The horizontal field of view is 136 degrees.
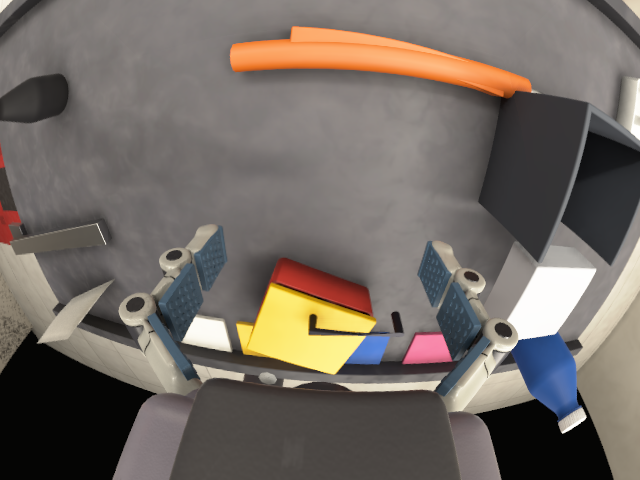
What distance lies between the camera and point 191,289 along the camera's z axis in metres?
0.103

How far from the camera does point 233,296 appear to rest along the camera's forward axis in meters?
0.355

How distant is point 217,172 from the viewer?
10.41 inches

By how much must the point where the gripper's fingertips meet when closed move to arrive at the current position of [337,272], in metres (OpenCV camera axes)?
(0.019, 0.034, 0.184)

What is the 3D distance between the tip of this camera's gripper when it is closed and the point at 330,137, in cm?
14.6

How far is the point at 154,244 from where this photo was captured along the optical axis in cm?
31.7

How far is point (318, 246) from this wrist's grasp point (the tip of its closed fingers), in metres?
0.166

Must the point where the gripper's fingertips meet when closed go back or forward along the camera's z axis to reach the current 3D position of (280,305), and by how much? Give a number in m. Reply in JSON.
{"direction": "forward", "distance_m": 0.129}

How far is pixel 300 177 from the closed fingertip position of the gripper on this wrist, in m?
0.144

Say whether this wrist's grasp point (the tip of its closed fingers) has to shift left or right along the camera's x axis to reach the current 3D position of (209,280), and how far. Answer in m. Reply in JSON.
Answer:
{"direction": "left", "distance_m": 0.055}

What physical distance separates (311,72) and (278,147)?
79 millimetres

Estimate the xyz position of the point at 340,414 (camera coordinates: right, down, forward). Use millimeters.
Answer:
(2, 19, 25)

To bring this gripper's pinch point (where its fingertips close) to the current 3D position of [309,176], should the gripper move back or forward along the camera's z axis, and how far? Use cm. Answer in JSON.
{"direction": "forward", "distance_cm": 12.4}

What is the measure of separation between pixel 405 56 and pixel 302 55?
8.4cm

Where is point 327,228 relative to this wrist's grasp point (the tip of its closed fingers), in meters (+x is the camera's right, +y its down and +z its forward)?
(0.006, -0.018, 0.154)

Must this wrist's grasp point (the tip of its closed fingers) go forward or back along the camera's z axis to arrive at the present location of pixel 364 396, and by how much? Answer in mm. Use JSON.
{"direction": "back", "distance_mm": 112}

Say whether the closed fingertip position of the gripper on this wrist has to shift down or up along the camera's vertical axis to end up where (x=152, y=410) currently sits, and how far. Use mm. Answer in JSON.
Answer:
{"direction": "down", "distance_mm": 28}

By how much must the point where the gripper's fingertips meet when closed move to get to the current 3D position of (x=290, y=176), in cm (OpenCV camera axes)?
(-3.2, -6.9, 12.5)

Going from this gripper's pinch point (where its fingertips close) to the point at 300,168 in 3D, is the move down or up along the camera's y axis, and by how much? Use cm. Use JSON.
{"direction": "up", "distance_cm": 7.6}

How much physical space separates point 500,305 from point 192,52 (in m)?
0.398
